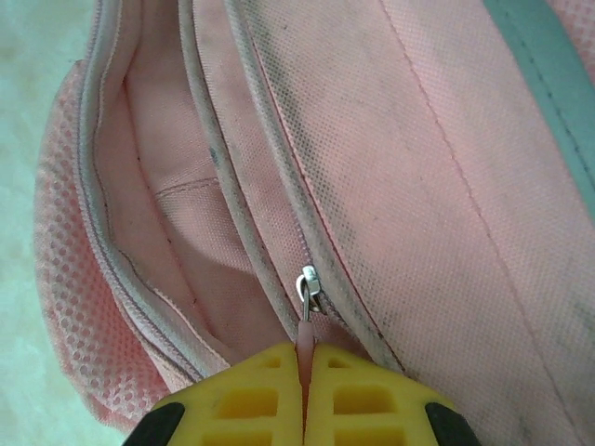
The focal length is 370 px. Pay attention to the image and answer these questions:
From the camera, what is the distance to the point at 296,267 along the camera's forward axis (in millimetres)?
100

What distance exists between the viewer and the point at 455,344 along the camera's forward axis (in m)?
0.086

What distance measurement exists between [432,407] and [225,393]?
3.7cm

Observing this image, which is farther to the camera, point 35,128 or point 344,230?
point 35,128

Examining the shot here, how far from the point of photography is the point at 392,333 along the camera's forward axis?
86 millimetres

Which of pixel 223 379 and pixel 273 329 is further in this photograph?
pixel 273 329

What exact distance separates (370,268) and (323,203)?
0.065 feet

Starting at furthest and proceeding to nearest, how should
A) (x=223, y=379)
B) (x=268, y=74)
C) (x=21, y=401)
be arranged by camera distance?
(x=21, y=401) → (x=268, y=74) → (x=223, y=379)

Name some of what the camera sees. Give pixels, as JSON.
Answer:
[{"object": "metal slider", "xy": [309, 283]}, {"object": "pocket", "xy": [178, 214]}]

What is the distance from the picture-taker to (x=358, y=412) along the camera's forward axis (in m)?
0.072

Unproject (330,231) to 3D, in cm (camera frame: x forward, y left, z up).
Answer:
(9.1, -0.8, -0.1)

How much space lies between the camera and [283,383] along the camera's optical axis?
0.071 meters

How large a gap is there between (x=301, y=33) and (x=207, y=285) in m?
0.078

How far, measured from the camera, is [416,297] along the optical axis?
0.286 feet

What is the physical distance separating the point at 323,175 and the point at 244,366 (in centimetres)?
4.8

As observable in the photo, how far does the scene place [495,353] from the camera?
3.37 inches

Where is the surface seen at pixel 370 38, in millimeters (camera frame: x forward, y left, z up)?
(93, -19, 48)

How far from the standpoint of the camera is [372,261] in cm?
9.0
